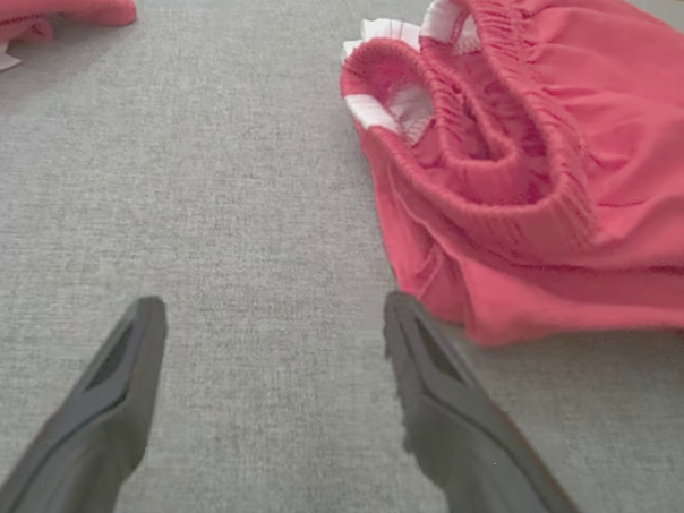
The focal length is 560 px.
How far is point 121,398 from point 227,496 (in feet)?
0.20

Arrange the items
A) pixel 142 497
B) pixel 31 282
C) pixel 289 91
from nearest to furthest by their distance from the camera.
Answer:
pixel 142 497, pixel 31 282, pixel 289 91

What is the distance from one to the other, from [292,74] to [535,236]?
138 millimetres

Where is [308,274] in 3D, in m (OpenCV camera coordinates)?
(-0.010, 0.006, 0.169)

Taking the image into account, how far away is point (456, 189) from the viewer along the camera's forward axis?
172mm

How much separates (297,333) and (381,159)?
2.79 inches

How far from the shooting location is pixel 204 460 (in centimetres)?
13.1

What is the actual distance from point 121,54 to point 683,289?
219mm

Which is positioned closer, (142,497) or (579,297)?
(142,497)

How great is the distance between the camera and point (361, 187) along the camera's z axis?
0.649 ft

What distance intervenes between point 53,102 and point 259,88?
8.1 cm

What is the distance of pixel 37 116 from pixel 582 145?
0.595 feet

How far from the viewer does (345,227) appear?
0.605 ft

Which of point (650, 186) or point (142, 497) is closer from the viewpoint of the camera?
point (142, 497)

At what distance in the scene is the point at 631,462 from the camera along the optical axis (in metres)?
0.15

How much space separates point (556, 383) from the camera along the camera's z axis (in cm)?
16.4

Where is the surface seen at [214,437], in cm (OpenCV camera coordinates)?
(-3.1, 4.5, 13.4)

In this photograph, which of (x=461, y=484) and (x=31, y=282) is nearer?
(x=461, y=484)

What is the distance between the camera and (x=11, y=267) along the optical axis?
0.15m

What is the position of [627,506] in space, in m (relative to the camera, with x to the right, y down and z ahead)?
(0.072, 0.064, 0.148)

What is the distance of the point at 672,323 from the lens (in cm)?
15.3

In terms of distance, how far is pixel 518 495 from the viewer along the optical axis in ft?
0.22

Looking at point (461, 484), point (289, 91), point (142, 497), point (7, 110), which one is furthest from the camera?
point (289, 91)
